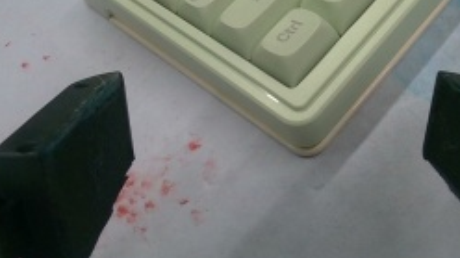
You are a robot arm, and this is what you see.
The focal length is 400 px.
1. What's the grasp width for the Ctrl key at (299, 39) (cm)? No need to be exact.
2 centimetres
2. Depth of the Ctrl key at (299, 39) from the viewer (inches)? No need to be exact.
5 inches
